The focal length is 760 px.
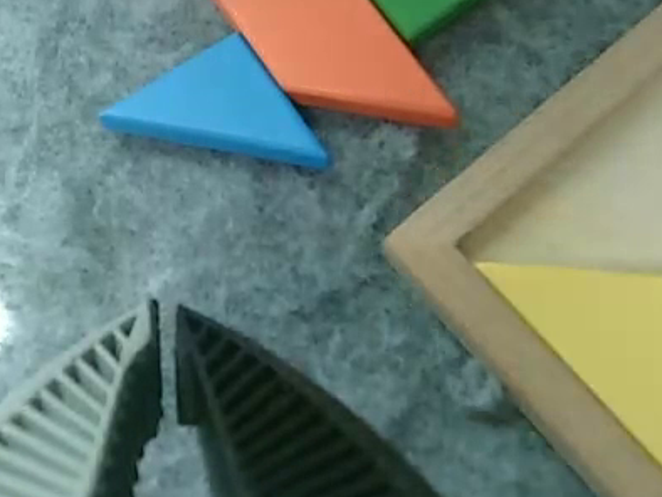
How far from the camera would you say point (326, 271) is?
5.54 inches

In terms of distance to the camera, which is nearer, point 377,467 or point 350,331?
point 377,467

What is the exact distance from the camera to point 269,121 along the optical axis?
137 mm

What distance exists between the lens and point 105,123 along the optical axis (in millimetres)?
135

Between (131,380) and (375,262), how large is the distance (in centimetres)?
5.4

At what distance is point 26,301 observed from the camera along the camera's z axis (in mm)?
134

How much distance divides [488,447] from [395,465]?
0.171ft

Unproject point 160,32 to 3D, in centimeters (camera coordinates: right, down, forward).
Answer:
(-3.3, -4.3, 14.6)

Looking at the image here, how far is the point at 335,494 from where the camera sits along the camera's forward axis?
0.289 feet

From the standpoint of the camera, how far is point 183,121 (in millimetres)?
135

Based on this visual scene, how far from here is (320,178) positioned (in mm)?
143

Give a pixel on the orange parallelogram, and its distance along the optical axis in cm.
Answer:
(309, 22), 14.1 cm

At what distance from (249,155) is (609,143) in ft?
0.21

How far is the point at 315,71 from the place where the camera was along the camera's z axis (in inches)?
5.48

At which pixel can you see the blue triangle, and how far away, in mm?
(217, 106), 136 mm

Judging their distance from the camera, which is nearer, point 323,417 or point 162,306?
point 323,417

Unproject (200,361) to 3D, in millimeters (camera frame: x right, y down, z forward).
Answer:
(-19, 17, 111)

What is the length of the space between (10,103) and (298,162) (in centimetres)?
5.7

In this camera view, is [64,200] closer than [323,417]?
No
